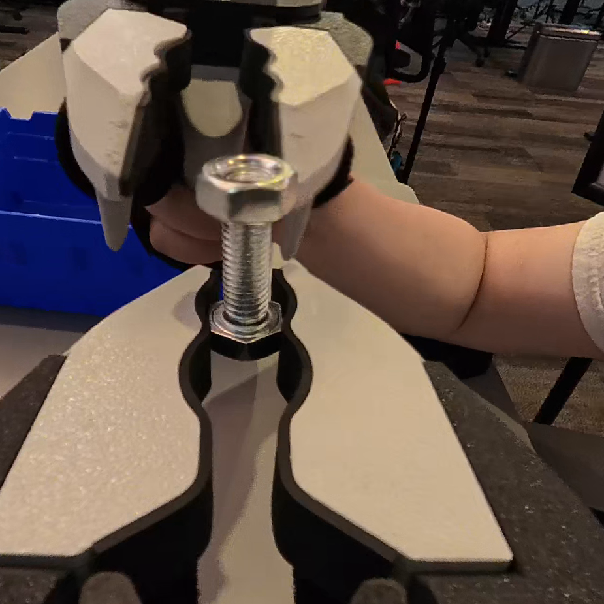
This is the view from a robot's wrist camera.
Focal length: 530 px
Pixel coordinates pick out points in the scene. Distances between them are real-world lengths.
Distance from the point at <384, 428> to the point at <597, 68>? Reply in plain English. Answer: The direct distance between the point at <597, 68> and the point at <384, 428> works out to 534.7 cm.
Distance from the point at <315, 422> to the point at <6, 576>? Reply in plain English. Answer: The direct distance between the point at <6, 576> and the point at <315, 422> works out to 4.6 cm.
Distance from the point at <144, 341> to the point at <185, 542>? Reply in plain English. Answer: The direct distance between the point at <185, 542> and the point at <144, 341> works out to 3.8 cm.
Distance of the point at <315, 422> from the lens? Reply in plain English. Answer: In this image, the depth of the point at <315, 422> is roughly 8.3 cm.
